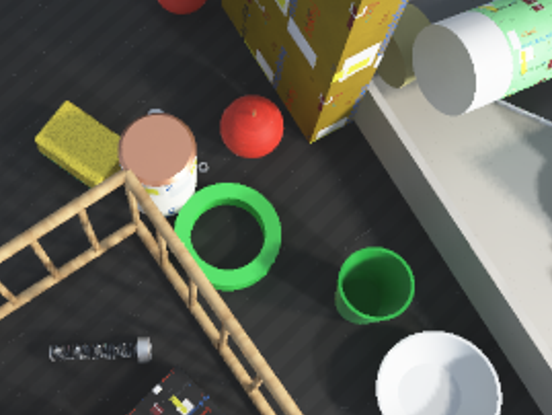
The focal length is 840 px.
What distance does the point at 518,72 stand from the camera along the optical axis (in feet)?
2.678

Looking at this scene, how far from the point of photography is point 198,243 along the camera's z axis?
0.874 m

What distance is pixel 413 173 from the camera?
859mm

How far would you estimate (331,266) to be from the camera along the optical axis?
0.881 metres

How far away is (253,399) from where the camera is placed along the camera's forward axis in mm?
822

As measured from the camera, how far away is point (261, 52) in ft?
2.992

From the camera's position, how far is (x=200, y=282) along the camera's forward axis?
69.1 cm

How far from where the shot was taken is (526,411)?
857mm

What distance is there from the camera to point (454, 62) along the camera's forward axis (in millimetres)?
810
